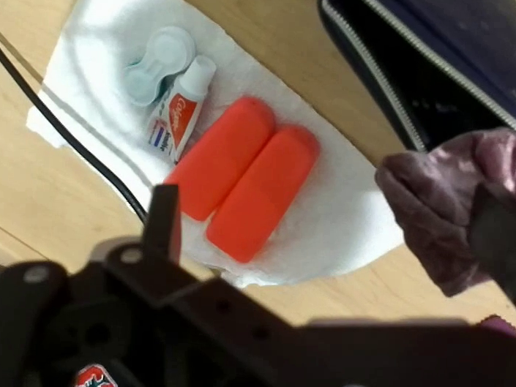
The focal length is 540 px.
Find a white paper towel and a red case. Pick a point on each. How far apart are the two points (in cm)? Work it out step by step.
White paper towel: at (342, 238), depth ≈ 37.4 cm
Red case: at (261, 194), depth ≈ 36.8 cm
Difference in the image plane ≈ 6.5 cm
Depth difference = 37.4 - 36.8 = 0.6 cm
Distance = √(difference in the image plane² + depth difference²) = √(6.5² + 0.6²) = 6.5 cm
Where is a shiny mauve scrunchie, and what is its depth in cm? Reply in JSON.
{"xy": [444, 210], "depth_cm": 17.8}
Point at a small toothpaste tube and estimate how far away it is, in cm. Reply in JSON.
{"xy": [177, 118], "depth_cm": 37.0}
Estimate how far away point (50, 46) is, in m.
0.406
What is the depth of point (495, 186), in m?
0.157
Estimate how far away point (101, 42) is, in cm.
38.2
